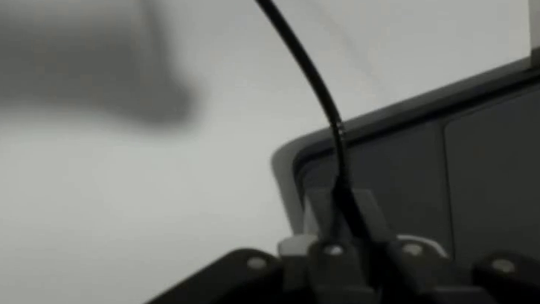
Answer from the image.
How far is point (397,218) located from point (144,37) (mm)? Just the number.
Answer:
149
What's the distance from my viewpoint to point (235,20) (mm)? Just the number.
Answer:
208
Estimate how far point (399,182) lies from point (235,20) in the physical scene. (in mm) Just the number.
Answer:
111
